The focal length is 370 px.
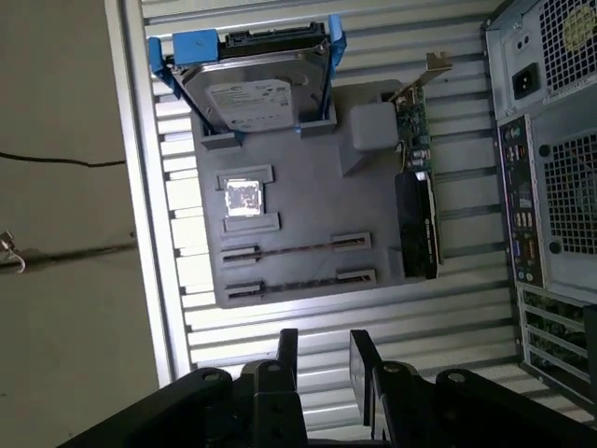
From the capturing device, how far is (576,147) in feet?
0.89

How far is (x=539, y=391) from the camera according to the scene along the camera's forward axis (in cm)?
38.1

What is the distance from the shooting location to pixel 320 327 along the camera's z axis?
37.9 centimetres

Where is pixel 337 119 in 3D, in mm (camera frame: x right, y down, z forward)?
(38, -108, 368)

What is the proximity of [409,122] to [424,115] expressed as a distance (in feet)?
0.09

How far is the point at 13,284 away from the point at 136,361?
47.3 centimetres

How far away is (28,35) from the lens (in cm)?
115.9

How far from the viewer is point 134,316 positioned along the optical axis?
46.69 inches

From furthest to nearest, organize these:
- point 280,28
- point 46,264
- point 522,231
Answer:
point 46,264 → point 280,28 → point 522,231

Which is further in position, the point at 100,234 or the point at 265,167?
the point at 100,234

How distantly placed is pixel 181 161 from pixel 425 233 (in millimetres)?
246

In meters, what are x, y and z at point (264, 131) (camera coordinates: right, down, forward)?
(-0.034, -0.096, 0.365)

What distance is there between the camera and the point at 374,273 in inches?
13.68

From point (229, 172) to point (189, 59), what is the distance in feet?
0.50

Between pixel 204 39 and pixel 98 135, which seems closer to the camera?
pixel 204 39

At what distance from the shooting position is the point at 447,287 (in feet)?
1.24

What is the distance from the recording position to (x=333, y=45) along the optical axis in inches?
8.65

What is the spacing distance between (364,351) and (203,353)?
0.29 m

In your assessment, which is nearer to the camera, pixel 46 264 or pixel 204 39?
pixel 204 39

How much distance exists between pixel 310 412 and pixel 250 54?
339 mm

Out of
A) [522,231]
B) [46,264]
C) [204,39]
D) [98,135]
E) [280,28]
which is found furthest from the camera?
[98,135]

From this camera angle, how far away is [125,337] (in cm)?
118.9

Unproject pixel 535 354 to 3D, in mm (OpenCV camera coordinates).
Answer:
(225, 120, 347)
